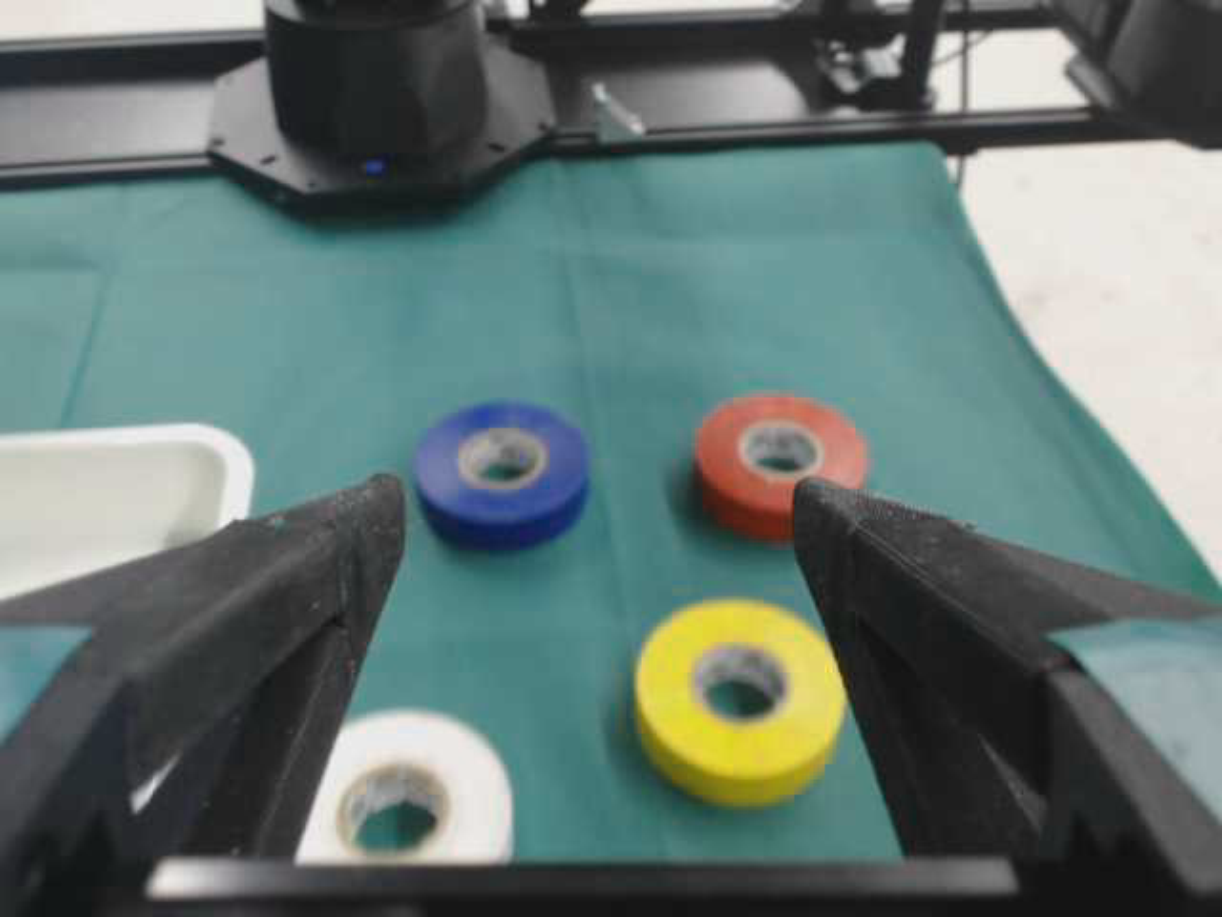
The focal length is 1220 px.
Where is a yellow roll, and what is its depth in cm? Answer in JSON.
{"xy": [669, 717], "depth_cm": 41.8}
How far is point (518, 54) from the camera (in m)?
0.799
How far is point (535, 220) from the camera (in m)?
0.688
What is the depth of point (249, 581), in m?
0.114
